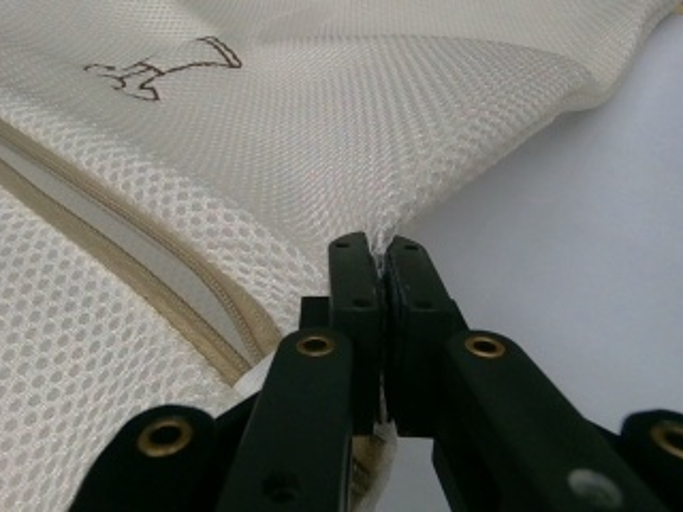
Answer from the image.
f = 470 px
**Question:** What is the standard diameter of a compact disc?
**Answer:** A standard compact disc is 12 centimetres in diameter.

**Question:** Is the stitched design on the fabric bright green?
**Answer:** No, it is dark brown.

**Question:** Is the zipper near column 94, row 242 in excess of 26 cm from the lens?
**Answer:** no

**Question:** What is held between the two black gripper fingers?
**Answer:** A gathered edge of the white mesh fabric is held between the fingers.

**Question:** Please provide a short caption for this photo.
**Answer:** Robotic gripper pinching a laundry bag

